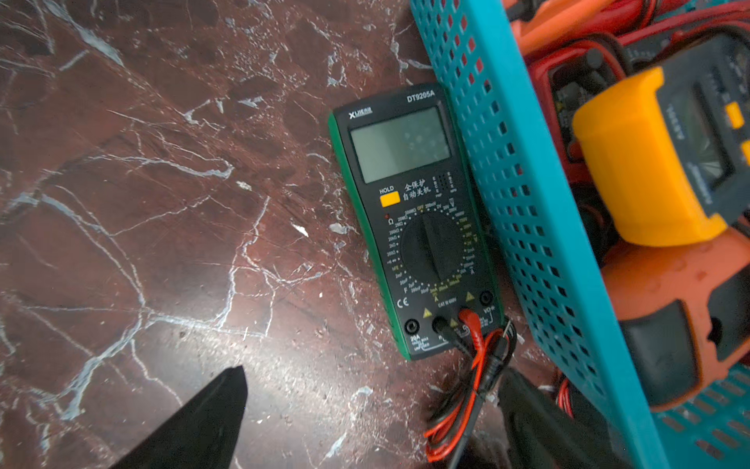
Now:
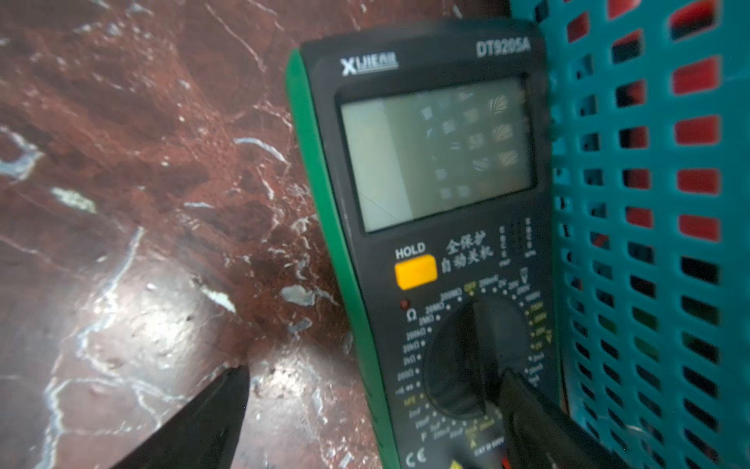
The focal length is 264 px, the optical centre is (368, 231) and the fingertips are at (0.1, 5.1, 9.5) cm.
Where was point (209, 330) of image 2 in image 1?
[296, 245]
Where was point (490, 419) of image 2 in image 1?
[445, 284]
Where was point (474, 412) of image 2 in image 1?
[433, 279]
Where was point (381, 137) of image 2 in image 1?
[369, 142]
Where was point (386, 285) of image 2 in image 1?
[376, 206]
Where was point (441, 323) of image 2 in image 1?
[407, 226]
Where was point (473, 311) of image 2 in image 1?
[423, 220]
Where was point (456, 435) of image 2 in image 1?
[424, 292]
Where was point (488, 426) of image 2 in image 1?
[444, 289]
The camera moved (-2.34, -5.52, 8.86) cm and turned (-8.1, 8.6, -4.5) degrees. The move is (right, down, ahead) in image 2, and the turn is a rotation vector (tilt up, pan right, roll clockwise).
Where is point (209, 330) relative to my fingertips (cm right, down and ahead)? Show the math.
Match in image 1: (296, 245)
Lens distortion: small
Without the rotation = (296, 245) rotated by (8.1, -8.6, 4.5) degrees = (251, 200)
Parallax in y = 200 - 330 = -130 px
Pixels from centre = 200 - 231 = -31 px
Depth = (focal length * move down - pixels from centre * move ahead) / parallax = (264 * (-5.52) - (-31) * 8.86) / (-130) = (-1457.28 - (-274.66)) / (-130) = -1182.62 / (-130) = 9.1 cm
Right of the camera ~ -5.5 cm
Down from the camera ~ 3.2 cm
From the fingertips = (right, down, depth) - fingertips = (-5.5, 3.2, 9.1) - (0.1, 5.1, 9.5) = (-5.6, -1.9, -0.4) cm
Would the fingertips close on that exact spot? no
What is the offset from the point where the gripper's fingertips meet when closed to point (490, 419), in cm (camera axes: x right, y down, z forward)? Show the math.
Match in image 1: (445, 284)
Lens distortion: small
Without the rotation = (445, 284) rotated by (8.1, -8.6, 4.5) degrees = (400, 249)
Parallax in y = 249 - 419 = -170 px
Pixels from centre = 249 - 231 = 18 px
Depth = (focal length * move down - pixels from centre * move ahead) / parallax = (264 * (-5.52) - 18 * 8.86) / (-170) = (-1457.28 - 159.48) / (-170) = -1616.76 / (-170) = 9.5 cm
Right of the camera ~ 4.4 cm
Down from the camera ~ 6.3 cm
From the fingertips = (right, down, depth) - fingertips = (4.4, 6.3, 9.5) - (0.1, 5.1, 9.5) = (4.3, 1.2, 0.0) cm
Would the fingertips close on that exact spot? maybe
